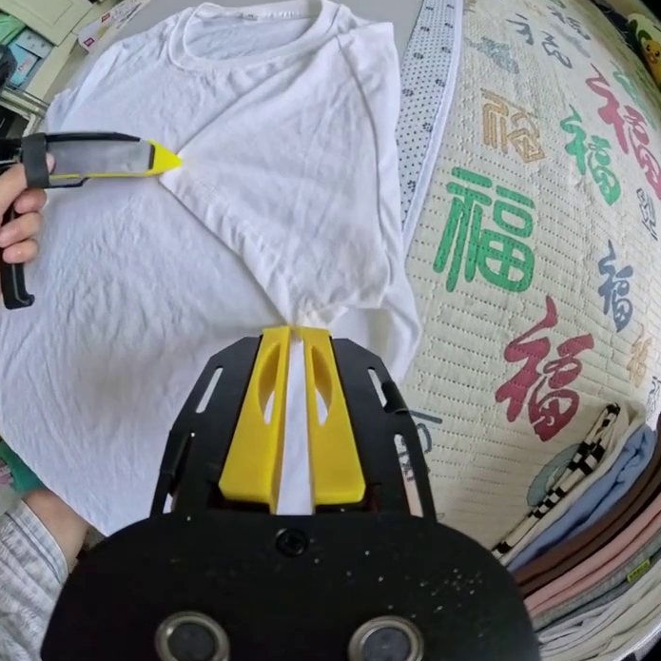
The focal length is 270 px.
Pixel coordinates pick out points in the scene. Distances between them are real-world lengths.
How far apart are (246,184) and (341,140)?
87 millimetres

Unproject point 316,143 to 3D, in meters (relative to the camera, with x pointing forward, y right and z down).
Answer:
(0.192, -0.008, -0.154)

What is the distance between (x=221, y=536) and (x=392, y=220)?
0.21 meters

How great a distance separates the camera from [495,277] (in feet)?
0.68

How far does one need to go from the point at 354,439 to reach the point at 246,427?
31mm

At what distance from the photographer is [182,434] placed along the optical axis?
0.218 ft

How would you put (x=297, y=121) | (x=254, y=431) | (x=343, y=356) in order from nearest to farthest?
(x=254, y=431) → (x=343, y=356) → (x=297, y=121)

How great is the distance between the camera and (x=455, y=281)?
0.685ft

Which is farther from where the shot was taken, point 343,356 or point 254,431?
point 343,356

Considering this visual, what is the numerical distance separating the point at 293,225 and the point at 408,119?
0.481 feet

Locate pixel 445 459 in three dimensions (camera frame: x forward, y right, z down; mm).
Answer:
(220, 109, 116)

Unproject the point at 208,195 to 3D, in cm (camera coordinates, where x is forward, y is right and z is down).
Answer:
(19.4, -9.9, -11.5)

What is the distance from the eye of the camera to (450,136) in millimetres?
200

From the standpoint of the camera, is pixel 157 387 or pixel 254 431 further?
pixel 157 387

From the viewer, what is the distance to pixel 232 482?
57 mm

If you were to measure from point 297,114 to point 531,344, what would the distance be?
0.29 metres

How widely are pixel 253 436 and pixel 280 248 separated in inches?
6.28

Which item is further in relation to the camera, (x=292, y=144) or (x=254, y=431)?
(x=292, y=144)

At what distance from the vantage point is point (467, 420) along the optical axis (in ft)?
0.71

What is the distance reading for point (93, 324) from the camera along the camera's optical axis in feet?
0.67

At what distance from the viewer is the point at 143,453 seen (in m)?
0.21

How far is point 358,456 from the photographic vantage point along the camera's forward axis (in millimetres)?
68

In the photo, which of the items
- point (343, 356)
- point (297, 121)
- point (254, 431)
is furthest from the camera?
point (297, 121)
